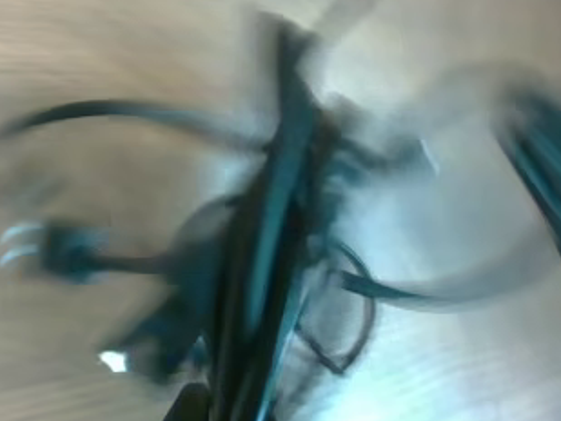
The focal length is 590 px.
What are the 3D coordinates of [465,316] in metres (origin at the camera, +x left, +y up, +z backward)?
(-0.126, -0.073, -0.418)

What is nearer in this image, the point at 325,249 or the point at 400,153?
the point at 325,249

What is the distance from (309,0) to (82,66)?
5.20 inches

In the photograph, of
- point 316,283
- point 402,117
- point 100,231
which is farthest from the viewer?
point 402,117

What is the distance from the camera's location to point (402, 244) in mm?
371

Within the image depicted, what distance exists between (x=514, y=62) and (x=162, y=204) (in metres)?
0.292

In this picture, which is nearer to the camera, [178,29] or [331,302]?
[178,29]

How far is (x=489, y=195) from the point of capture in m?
0.424

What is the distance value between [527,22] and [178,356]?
0.345 meters

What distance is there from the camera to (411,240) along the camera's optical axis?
37.6 cm

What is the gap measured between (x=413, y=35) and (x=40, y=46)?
8.88 inches

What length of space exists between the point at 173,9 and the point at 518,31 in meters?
0.276

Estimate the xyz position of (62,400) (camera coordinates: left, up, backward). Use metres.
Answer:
(0.093, -0.081, -0.244)

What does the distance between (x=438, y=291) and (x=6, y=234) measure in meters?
0.275

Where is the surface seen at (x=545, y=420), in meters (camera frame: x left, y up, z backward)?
(-0.213, -0.169, -0.496)

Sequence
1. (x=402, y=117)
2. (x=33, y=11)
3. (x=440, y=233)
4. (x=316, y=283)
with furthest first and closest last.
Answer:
(x=440, y=233)
(x=402, y=117)
(x=316, y=283)
(x=33, y=11)

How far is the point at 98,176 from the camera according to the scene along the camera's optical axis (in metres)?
0.248

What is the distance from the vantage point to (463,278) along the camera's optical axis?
41.3 cm

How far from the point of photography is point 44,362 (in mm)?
239

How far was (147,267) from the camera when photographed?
0.265 metres

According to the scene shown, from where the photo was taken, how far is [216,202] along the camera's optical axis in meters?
0.286

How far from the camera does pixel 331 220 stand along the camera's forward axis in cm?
33.3

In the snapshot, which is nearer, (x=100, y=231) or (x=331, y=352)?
(x=100, y=231)
